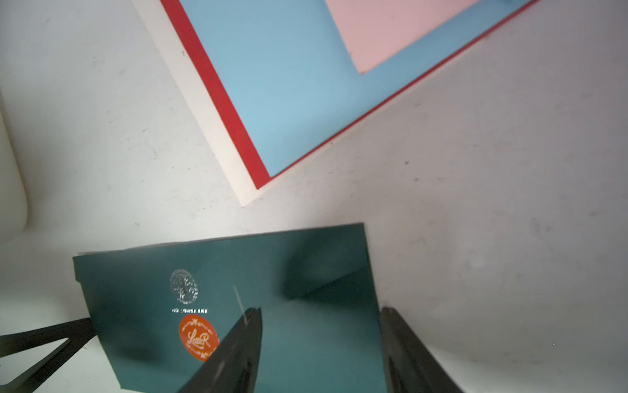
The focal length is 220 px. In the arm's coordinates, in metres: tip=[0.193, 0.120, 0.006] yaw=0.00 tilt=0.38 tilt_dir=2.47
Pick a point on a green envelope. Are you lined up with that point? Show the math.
Green envelope: pixel (306, 272)
Spot straight below the gripper: (319, 314)
Offset right in the picture ~ -0.006 m
Offset up in the picture ~ 0.018 m
Picture right, in the arm's axes = (cos(yaw), sin(yaw)) = (cos(0.00), sin(0.00)) = (1.000, 0.000)
Picture up, in the arm's axes = (-sin(yaw), cos(yaw)) = (0.000, 1.000)
Move = offset right * picture right + offset up * picture up = -0.006 * (1.000, 0.000) + 0.018 * (0.000, 1.000) = (-0.006, 0.018) m
Goal = tip + move = (0.193, 0.120) + (-0.006, 0.018) = (0.187, 0.138) m
Length of the move = sqrt((-0.006)**2 + 0.018**2) = 0.019 m
Lined up (within 0.02 m)? 0.019 < 0.02, so yes
